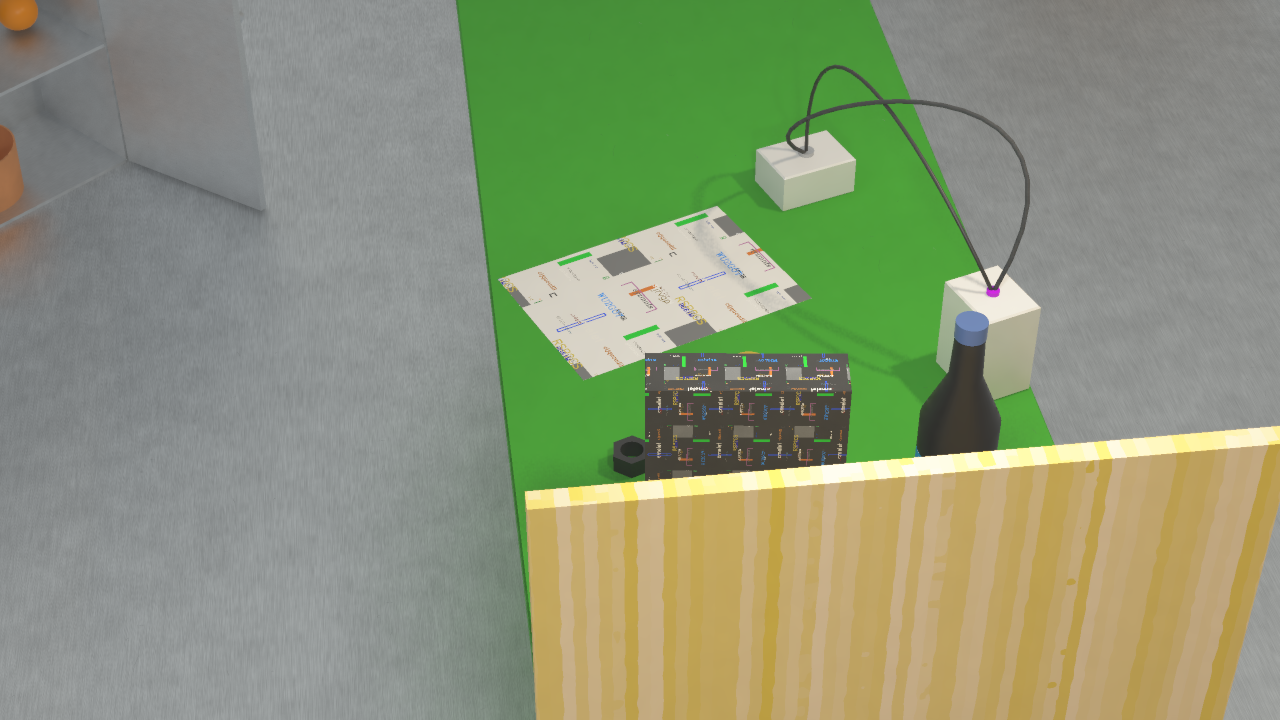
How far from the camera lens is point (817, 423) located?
1891 millimetres

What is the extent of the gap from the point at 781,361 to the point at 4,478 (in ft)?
5.403

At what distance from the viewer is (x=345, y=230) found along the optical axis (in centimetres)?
362.1

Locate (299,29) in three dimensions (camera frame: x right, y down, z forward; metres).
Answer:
(-0.666, -0.646, 4.138)

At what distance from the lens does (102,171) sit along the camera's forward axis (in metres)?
3.749

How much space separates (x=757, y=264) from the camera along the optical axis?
2.475 m

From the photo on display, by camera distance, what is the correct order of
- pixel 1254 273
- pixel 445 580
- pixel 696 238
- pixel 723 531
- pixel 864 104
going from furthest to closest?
pixel 1254 273
pixel 445 580
pixel 696 238
pixel 864 104
pixel 723 531

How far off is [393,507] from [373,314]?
1.514 ft

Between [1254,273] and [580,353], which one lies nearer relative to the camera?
[580,353]

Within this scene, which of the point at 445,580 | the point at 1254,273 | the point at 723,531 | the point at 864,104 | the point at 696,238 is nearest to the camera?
the point at 723,531

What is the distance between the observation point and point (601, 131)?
2.694 m

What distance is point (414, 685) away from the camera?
2.823 meters

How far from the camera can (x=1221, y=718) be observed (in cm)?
182.9

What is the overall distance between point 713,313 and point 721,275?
7.2 cm

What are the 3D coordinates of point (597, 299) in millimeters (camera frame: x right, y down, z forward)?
(-49, -69, 2424)

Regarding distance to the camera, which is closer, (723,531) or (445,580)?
(723,531)

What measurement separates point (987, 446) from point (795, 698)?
354 millimetres

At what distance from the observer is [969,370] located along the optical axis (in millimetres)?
1924

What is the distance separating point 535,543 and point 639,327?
2.669ft

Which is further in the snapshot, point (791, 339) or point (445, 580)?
point (445, 580)

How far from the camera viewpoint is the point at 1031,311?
222.4cm

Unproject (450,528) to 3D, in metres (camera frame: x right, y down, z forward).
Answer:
(-0.273, 0.243, 3.055)

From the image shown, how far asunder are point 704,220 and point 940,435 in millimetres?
664
